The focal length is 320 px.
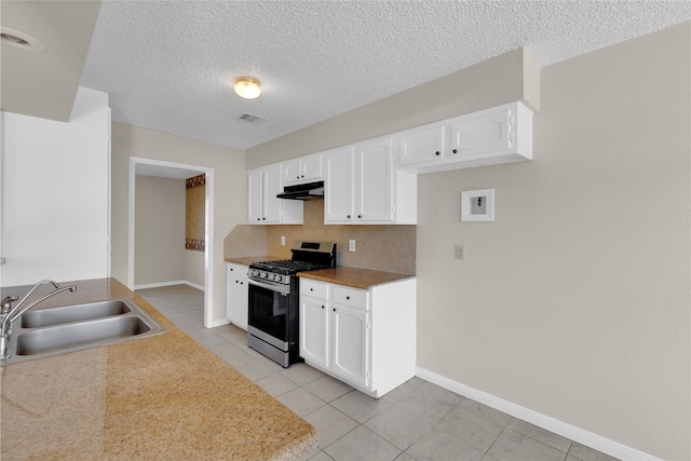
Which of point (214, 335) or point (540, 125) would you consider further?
point (214, 335)

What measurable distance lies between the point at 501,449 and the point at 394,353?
3.10 feet

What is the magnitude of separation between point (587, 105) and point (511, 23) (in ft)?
2.49

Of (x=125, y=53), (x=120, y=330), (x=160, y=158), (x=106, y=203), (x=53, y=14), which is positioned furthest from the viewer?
(x=160, y=158)

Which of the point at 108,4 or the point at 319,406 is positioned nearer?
the point at 108,4

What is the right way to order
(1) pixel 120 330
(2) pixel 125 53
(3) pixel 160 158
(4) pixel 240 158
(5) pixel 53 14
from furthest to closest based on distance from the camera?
(4) pixel 240 158 > (3) pixel 160 158 > (2) pixel 125 53 > (1) pixel 120 330 > (5) pixel 53 14

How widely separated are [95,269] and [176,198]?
16.2 feet

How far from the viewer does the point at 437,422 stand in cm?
221

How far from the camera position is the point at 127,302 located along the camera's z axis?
5.70 feet

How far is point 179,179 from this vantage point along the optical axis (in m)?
7.09

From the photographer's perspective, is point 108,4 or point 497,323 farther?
point 497,323

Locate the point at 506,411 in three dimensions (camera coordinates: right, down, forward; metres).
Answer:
(1.17, 1.32, 2.31)

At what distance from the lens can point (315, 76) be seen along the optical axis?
238 cm

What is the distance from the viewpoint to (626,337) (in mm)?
1878

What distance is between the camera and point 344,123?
311cm

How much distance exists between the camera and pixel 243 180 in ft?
14.9

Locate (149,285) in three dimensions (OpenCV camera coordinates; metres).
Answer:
(-4.07, 1.14, 6.60)

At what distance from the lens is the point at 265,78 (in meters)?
2.42

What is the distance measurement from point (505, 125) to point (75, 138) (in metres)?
3.14

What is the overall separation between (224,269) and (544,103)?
13.0 ft

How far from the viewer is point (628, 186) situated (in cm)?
188

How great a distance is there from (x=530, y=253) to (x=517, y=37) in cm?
138

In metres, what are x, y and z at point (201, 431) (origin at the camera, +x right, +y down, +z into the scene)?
(-0.32, 0.45, 0.71)
